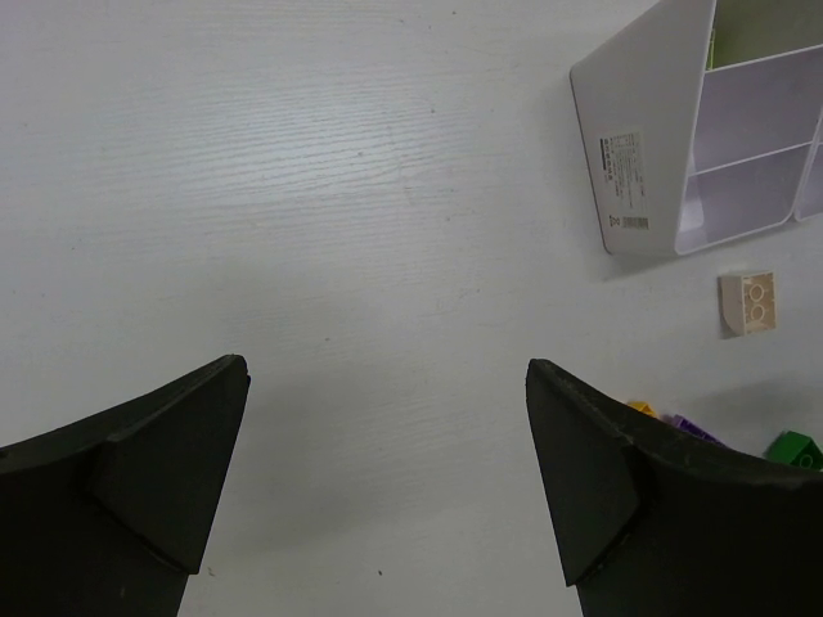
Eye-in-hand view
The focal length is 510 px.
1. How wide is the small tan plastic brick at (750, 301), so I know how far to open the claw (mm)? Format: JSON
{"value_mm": 39}
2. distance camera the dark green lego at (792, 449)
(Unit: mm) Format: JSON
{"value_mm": 419}
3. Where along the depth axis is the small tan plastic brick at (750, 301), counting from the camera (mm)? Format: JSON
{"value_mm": 394}
